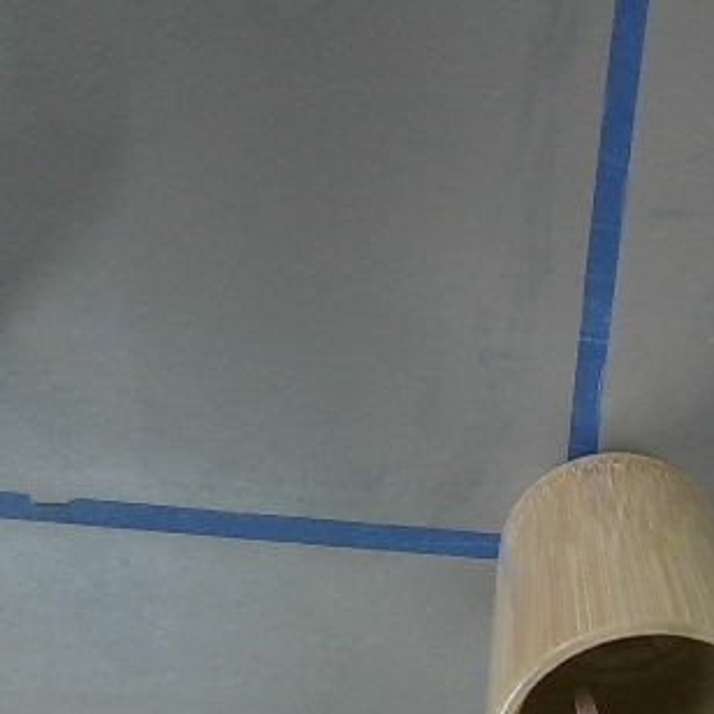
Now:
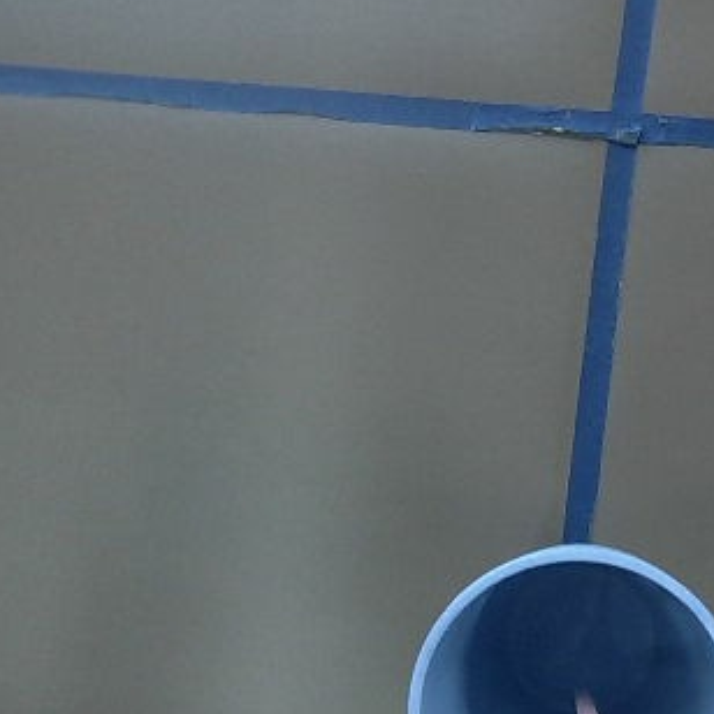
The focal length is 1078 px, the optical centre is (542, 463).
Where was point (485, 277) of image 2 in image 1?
out of view
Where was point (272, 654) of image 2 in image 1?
out of view
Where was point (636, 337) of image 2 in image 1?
out of view
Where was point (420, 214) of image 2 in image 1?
out of view
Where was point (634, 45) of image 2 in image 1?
out of view
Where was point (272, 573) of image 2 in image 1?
out of view
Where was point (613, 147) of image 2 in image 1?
out of view
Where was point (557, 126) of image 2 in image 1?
out of view
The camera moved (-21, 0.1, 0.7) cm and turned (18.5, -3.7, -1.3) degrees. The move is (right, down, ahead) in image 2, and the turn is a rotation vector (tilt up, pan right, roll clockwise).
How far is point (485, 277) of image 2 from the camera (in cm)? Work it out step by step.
In image 1: out of view, so can't triangulate
Depth by eye: about 35.5 cm
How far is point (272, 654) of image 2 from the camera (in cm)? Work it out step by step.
In image 1: out of view, so can't triangulate
Depth by eye: about 36.2 cm
